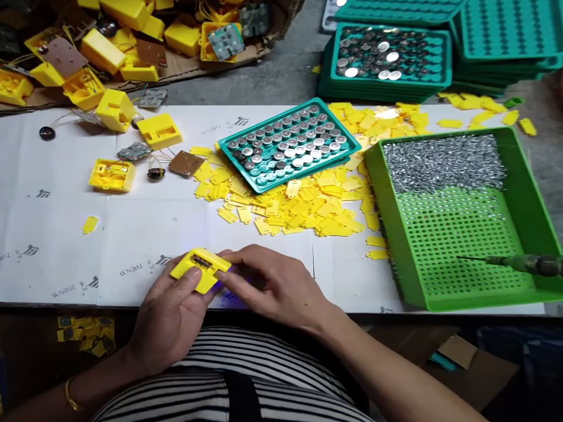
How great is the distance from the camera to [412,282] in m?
0.303

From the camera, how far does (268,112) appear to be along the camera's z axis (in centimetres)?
33.2

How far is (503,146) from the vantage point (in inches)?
14.32

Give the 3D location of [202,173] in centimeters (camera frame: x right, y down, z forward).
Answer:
(-9.8, -6.2, 29.3)

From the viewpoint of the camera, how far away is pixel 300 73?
357 mm

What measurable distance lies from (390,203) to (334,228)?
65 mm

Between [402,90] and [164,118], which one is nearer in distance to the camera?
[164,118]

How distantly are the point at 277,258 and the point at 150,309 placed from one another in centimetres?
12.8

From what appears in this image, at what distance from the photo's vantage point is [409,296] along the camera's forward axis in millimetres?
311

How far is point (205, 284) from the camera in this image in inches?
8.56

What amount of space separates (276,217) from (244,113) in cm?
18.5

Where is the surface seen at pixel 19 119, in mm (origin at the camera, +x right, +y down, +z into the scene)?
(-339, -163, 249)

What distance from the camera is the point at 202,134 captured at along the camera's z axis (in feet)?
1.005

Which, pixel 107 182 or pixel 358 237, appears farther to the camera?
pixel 358 237

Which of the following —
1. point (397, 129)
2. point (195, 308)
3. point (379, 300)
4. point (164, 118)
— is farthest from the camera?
point (397, 129)

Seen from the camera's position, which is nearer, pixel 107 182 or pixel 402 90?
pixel 107 182

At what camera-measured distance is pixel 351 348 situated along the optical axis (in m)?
0.233

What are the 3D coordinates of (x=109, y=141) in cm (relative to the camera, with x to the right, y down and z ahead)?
(-21.9, -12.1, 27.5)

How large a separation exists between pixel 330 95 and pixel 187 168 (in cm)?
21.0

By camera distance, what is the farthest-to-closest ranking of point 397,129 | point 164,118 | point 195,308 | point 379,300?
point 397,129 > point 379,300 > point 164,118 > point 195,308

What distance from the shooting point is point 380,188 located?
0.324 metres

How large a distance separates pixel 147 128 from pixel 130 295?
0.268 metres

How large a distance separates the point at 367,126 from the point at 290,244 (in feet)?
0.696
